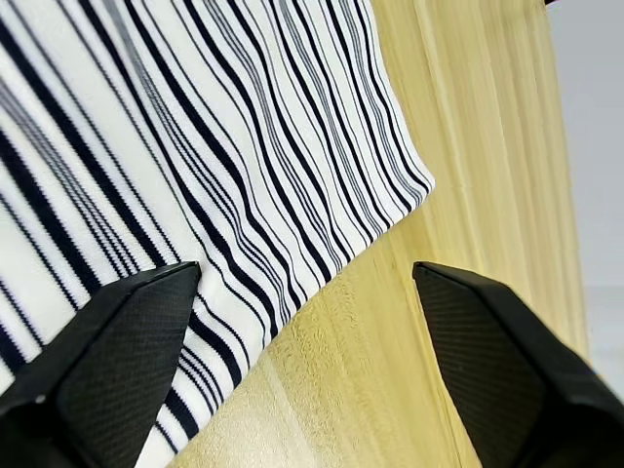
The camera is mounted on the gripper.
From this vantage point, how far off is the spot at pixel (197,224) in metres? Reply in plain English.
Seen from the camera, the spot at pixel (197,224) lies at a depth of 0.101 m.
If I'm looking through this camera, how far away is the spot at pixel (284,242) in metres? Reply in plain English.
The camera's distance to the spot at pixel (284,242) comes out to 0.128 m.
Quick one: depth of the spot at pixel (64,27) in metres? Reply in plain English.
The depth of the spot at pixel (64,27) is 0.074 m.
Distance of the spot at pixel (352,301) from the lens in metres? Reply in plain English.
Seen from the camera, the spot at pixel (352,301) lies at a depth of 0.157 m.
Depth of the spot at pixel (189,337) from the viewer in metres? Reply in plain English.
Along the camera's viewing axis, the spot at pixel (189,337) is 0.095 m out.
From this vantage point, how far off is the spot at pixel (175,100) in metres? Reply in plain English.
The estimated depth of the spot at pixel (175,100) from the camera is 0.100 m.
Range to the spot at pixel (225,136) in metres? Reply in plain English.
From the lens, the spot at pixel (225,136) is about 0.111 m away.
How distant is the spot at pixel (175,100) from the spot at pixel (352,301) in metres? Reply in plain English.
Measured point to point, the spot at pixel (352,301) and the spot at pixel (175,100) are 0.118 m apart.
